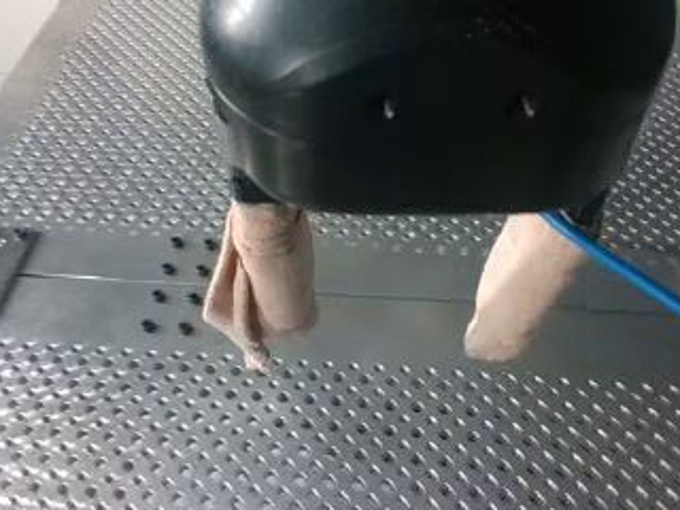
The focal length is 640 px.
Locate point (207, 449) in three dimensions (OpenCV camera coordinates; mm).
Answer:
(-95, 139, 461)

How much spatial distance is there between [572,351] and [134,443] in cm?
33.8

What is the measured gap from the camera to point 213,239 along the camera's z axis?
1.945ft

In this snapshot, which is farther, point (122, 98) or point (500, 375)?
point (122, 98)

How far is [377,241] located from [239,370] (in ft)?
0.57

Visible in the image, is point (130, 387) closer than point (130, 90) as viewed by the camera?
Yes

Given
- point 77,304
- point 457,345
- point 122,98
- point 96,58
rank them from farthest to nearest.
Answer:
point 96,58 → point 122,98 → point 77,304 → point 457,345

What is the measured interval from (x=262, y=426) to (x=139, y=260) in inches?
7.90

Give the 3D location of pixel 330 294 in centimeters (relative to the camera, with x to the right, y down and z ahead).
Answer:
(-0.8, 3.4, 54.9)

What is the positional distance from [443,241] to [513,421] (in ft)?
0.59

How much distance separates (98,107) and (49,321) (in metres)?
0.28

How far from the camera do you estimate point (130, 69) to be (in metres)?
0.77

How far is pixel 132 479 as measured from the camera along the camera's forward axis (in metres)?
0.45

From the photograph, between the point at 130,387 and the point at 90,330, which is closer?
the point at 130,387

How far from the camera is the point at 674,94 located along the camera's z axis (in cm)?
70.6

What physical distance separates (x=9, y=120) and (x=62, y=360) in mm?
327

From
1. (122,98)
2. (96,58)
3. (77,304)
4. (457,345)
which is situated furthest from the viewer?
(96,58)

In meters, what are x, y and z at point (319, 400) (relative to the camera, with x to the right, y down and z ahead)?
(-0.015, 0.110, 0.484)

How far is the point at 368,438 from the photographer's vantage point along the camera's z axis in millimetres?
462

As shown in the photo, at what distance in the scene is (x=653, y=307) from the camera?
1.733 feet

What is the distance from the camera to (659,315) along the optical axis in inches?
20.57

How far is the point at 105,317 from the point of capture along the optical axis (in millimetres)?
538

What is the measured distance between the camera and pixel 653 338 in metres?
0.51
